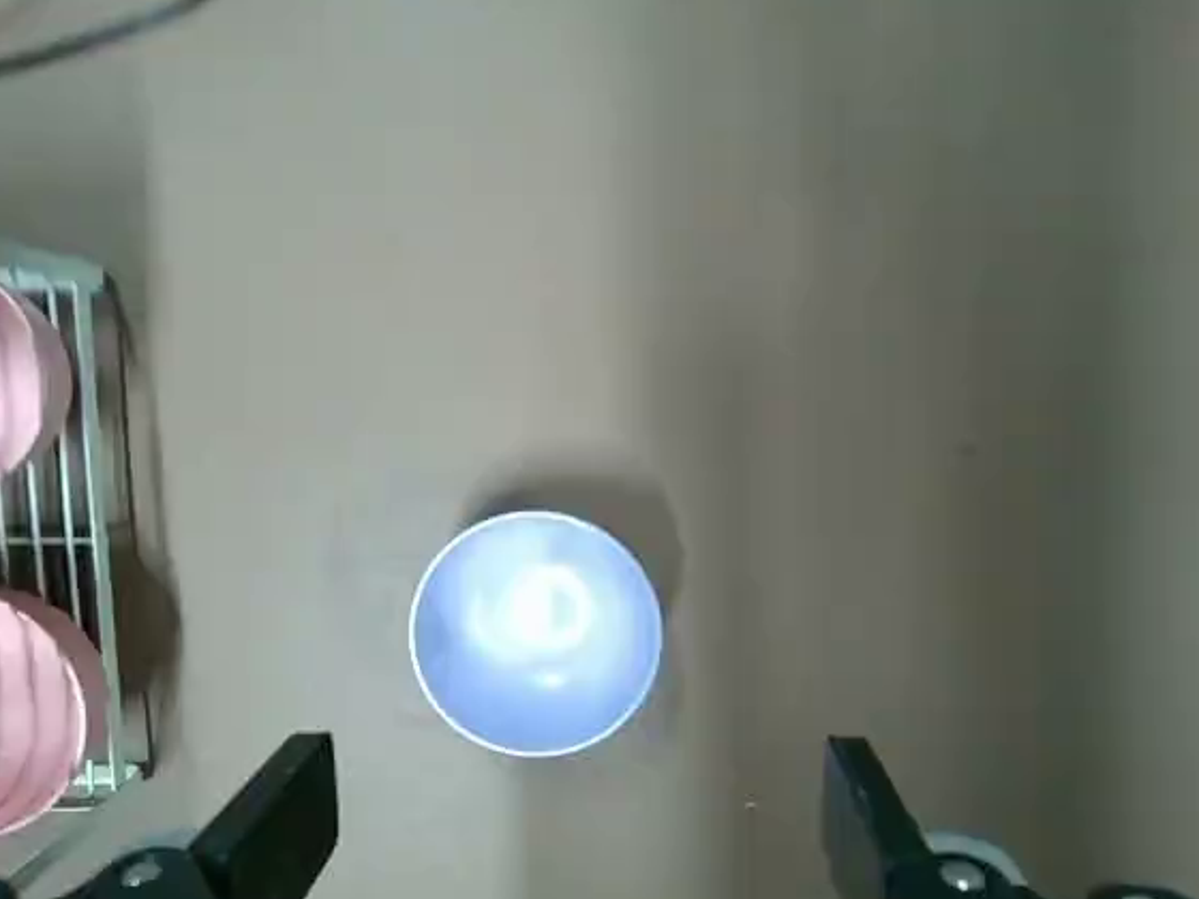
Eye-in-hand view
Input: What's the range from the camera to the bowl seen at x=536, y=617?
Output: 49.8 centimetres
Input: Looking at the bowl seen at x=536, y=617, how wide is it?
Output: 14.1 centimetres
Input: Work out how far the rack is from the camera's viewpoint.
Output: 48.6 centimetres
